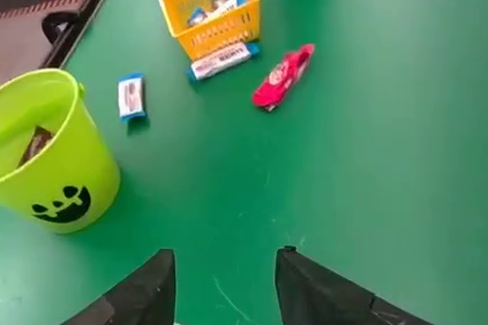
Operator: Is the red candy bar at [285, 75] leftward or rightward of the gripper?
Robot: Right
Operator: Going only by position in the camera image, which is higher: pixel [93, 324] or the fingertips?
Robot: The fingertips
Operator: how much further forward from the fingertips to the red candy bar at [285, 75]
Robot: 32.6 centimetres
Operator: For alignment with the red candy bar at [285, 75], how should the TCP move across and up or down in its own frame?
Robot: 8.9 centimetres right; 4.4 centimetres up
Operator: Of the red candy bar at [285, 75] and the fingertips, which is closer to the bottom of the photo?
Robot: The fingertips
